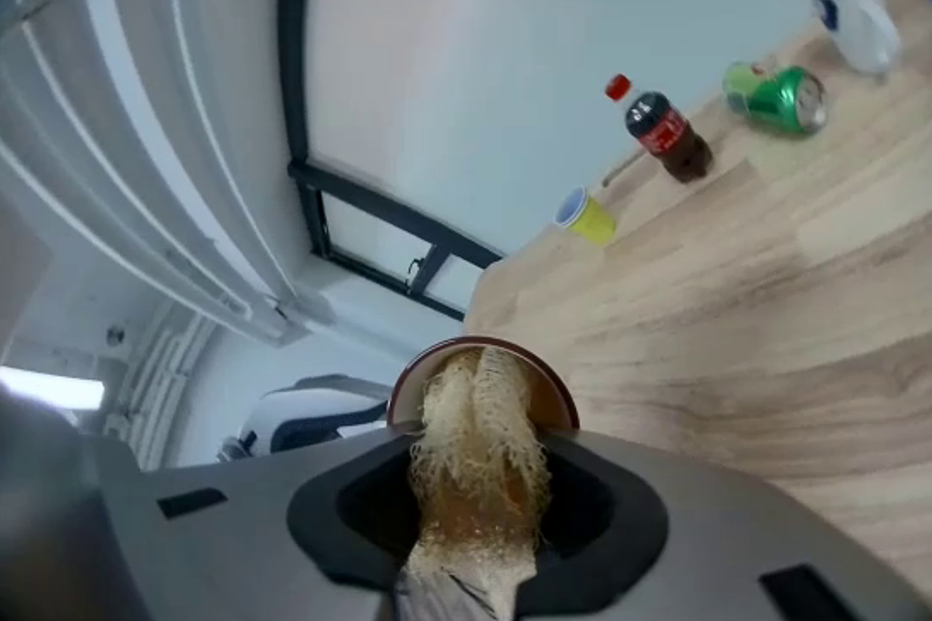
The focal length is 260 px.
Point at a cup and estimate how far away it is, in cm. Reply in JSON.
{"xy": [580, 212], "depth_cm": 36.4}
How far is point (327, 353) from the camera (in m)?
2.39
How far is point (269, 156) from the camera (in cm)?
89.8
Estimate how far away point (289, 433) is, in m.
0.12
